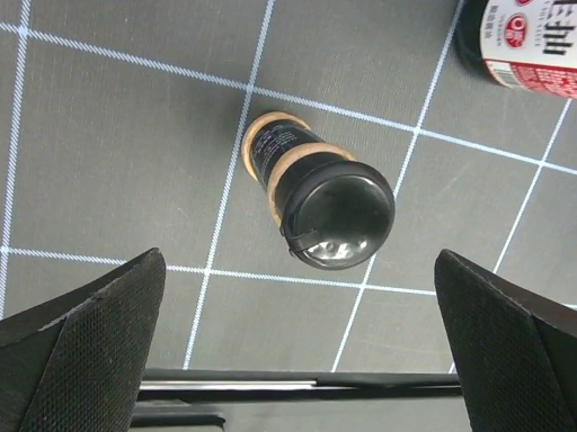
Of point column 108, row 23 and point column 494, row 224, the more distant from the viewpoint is point column 494, row 224.
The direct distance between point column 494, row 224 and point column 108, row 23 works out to 267mm.
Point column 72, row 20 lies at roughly 199mm from the camera.
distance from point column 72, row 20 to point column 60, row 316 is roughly 161mm
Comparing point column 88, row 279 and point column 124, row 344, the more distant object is point column 88, row 279.
